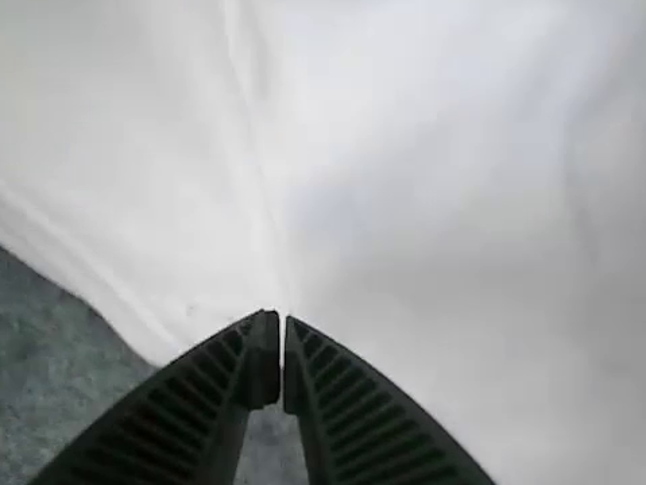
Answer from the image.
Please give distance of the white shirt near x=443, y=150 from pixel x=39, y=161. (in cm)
10.3
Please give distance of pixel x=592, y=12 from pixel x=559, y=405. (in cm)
10.6
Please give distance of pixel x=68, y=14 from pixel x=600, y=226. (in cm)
14.5
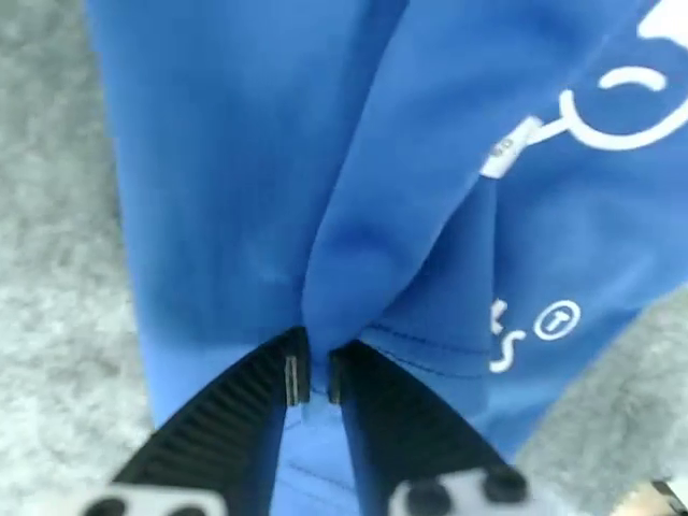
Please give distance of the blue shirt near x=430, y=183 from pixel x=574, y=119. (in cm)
3.4
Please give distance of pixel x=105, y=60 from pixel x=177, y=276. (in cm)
5.0
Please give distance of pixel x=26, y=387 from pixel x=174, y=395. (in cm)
4.0
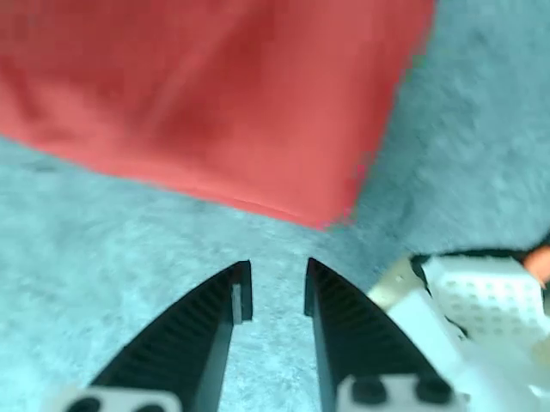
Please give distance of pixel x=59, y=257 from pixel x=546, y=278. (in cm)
26.0
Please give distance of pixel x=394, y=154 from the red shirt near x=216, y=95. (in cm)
8.6
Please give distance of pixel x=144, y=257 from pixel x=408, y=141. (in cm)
13.9
